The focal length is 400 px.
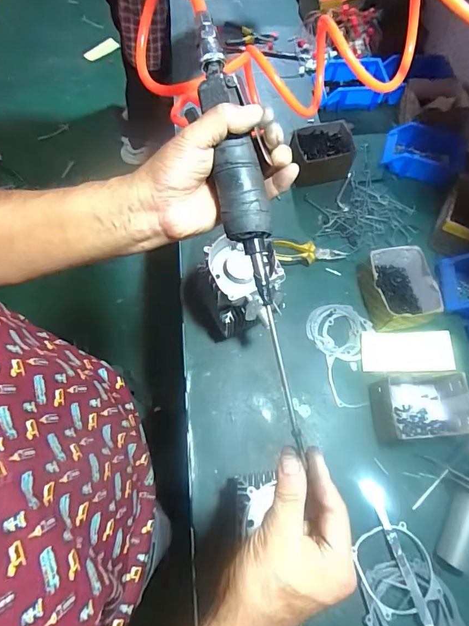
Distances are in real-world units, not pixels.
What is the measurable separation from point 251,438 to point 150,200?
1.810 ft

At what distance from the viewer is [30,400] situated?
0.947ft

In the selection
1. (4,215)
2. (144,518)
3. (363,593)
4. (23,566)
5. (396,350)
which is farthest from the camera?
(396,350)

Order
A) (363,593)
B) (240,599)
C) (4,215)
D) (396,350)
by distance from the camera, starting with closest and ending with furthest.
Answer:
(240,599)
(4,215)
(363,593)
(396,350)

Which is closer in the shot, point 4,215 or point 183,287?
point 4,215

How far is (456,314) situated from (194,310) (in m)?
0.542

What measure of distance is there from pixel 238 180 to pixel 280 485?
0.248m

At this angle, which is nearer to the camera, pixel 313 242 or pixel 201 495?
pixel 201 495

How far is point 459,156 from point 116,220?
3.086 feet

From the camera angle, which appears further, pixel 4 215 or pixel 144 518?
pixel 144 518

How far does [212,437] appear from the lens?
772 mm

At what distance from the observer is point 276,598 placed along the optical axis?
1.016 ft

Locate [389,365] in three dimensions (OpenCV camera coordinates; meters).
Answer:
(0.306, 0.095, 0.790)

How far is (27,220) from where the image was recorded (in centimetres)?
34.9

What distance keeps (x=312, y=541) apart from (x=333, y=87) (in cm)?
107.6

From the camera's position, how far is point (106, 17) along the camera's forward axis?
6.410 feet

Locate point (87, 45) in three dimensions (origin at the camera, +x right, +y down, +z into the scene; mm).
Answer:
(-762, -1405, 1995)

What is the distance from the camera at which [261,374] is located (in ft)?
2.643

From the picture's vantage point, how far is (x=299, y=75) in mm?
1083

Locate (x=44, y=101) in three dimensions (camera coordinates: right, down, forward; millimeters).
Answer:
(-959, -1092, 1999)

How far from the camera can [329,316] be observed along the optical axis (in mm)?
836

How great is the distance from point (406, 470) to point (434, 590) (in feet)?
0.553

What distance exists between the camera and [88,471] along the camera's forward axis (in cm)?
32.3
